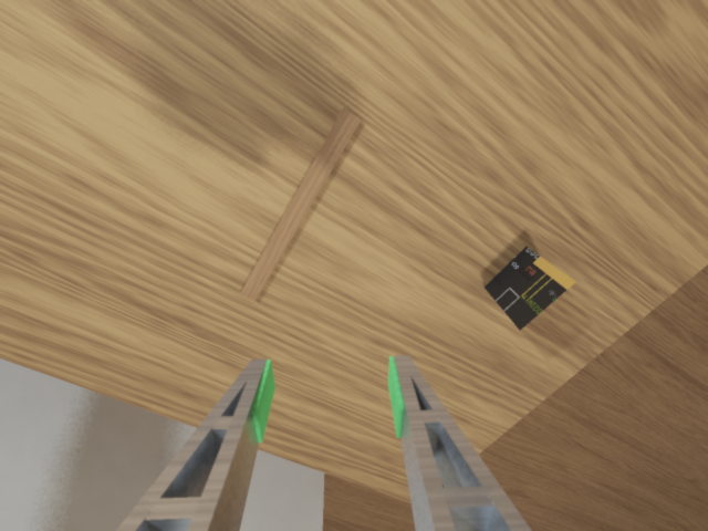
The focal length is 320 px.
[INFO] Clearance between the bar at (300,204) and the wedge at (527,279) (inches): 6.3 inches
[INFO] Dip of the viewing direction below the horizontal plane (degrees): 64 degrees
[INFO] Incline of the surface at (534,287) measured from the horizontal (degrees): 90 degrees
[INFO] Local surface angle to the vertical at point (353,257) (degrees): 90 degrees
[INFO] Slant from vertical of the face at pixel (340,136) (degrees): 90 degrees
